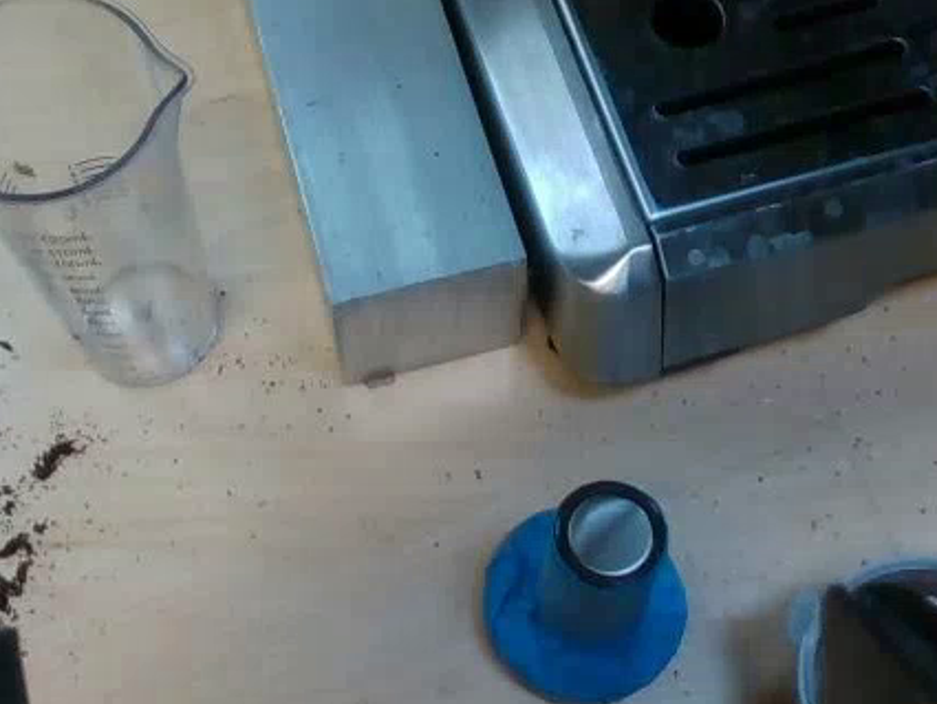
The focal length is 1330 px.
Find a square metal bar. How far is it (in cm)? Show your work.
Location: (369, 107)
Endpoints: (276, 115), (460, 67)
Size in the image = sqrt((460 - 276)^2 + (115 - 67)^2) = 190 px
True size ≈ 5.0 cm
Depth = focal length * true size / size in the image = 1330 * 5.0 / 190 = 35.0 cm
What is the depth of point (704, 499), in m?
0.36
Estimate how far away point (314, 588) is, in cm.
35.0
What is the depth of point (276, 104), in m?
0.35
